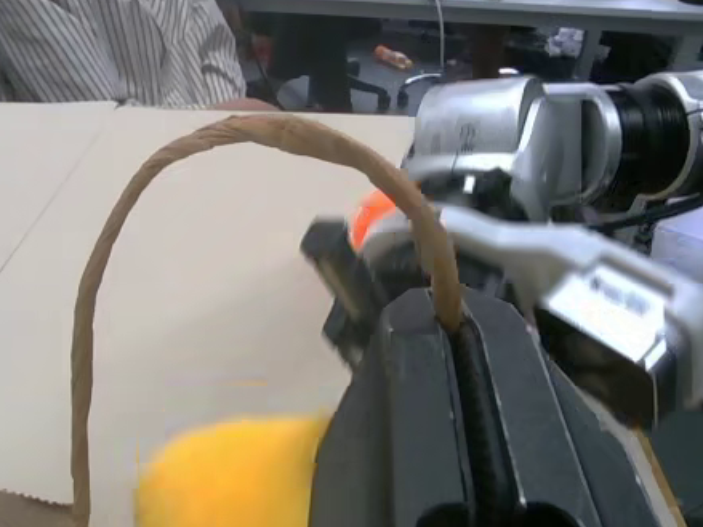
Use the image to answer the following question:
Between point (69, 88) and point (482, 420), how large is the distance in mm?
1018

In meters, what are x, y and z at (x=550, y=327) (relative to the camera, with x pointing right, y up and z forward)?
(0.052, -0.017, 0.165)

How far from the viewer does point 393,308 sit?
82mm

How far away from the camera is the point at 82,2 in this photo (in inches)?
36.05

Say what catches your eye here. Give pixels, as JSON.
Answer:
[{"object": "bag handle", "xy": [168, 152]}]

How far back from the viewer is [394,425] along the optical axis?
0.064 meters

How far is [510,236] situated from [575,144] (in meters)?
0.143

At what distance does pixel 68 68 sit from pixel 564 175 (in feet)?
2.806

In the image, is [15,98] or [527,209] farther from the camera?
[15,98]

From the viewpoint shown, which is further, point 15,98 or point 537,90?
point 15,98

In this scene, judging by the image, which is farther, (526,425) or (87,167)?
(87,167)

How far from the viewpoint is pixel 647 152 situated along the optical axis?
31.4cm

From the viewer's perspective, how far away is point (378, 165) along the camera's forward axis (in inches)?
3.36

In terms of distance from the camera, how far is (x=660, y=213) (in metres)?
0.346

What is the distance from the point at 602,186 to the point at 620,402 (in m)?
0.183

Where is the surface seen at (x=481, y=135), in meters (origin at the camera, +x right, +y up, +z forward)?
(0.052, 0.052, 0.254)

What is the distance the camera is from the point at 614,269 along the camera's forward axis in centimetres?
16.5

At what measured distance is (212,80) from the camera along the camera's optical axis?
1.125 metres
